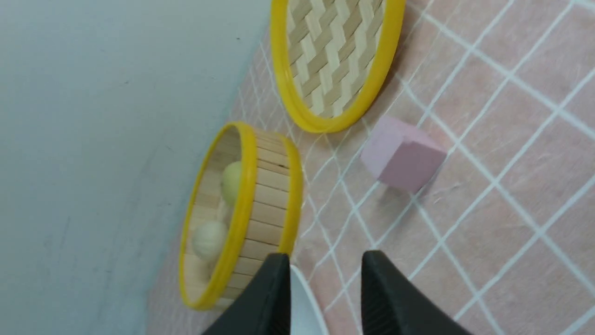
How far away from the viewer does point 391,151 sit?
25.7 cm
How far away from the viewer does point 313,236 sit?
38.8 cm
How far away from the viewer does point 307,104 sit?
45.7 cm
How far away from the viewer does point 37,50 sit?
69.1 cm
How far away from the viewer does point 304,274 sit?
38.5 cm
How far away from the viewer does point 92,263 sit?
99.6 cm
